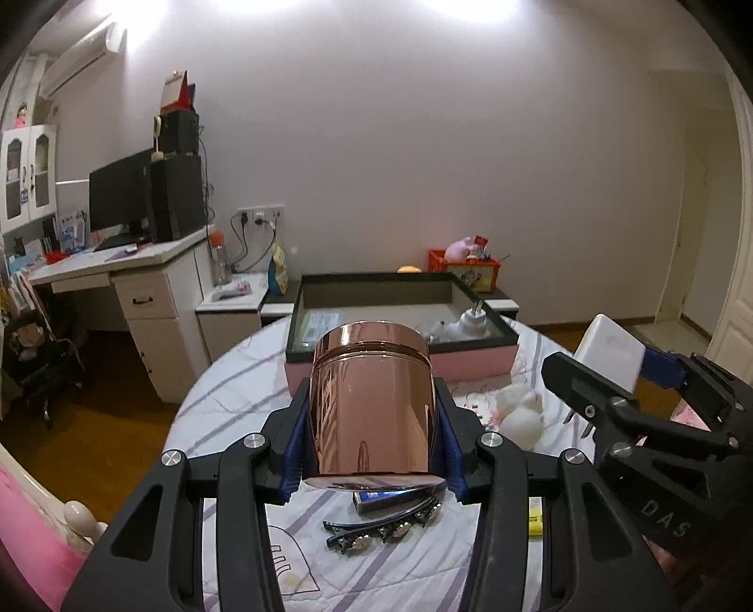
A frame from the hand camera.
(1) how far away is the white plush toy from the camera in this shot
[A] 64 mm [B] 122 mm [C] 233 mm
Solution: [C] 233 mm
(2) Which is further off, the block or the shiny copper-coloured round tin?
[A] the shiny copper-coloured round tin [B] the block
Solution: [B] the block
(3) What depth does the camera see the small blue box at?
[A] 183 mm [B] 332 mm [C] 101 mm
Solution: [A] 183 mm
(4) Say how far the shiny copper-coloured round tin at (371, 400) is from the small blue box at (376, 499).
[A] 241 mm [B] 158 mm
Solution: [B] 158 mm
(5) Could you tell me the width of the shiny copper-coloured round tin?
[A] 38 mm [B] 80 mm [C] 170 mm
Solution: [A] 38 mm
